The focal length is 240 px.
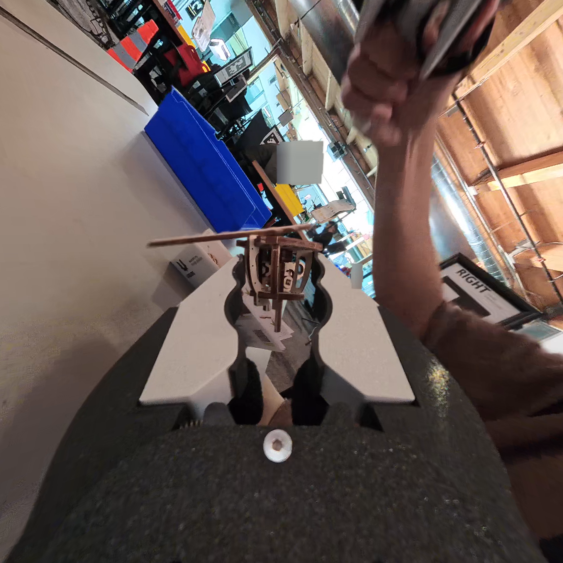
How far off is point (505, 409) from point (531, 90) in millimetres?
3877

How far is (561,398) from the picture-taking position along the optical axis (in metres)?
0.28

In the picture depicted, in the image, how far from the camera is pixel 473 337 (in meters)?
0.33

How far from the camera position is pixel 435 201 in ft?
12.69

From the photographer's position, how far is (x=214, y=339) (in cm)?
7.9

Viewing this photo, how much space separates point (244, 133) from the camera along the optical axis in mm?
1999

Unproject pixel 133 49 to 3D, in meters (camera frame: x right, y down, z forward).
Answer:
(-0.875, -1.375, 1.397)

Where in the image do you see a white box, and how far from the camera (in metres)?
[195, 268], 0.282 metres

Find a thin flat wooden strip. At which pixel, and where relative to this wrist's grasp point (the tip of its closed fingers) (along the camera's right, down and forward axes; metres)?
[227,235], offset (-0.034, -0.015, -0.002)

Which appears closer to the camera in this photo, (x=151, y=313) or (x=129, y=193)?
(x=151, y=313)

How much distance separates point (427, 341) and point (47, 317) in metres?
0.42

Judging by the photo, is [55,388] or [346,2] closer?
[55,388]

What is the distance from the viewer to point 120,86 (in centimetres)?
52.0

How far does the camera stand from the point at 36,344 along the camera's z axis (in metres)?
0.14

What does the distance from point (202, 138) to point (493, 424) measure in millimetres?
644

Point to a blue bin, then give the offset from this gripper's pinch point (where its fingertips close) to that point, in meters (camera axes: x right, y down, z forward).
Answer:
[206, 170], offset (-0.152, -0.212, 0.330)

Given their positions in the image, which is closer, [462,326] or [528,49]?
[462,326]

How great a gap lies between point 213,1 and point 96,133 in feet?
24.47

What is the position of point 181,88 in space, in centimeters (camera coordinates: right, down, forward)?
(-102.0, -197.3, 241.3)

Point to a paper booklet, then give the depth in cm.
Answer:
(265, 332), 28.7 cm

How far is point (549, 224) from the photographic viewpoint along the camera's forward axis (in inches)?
125.69
